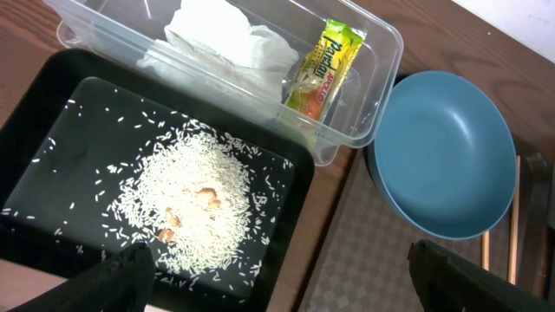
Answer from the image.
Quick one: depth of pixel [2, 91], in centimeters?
about 27.3 cm
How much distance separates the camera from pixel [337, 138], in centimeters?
about 24.3 cm
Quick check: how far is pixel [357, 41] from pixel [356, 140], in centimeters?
about 11.2 cm
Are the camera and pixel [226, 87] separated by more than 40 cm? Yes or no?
no
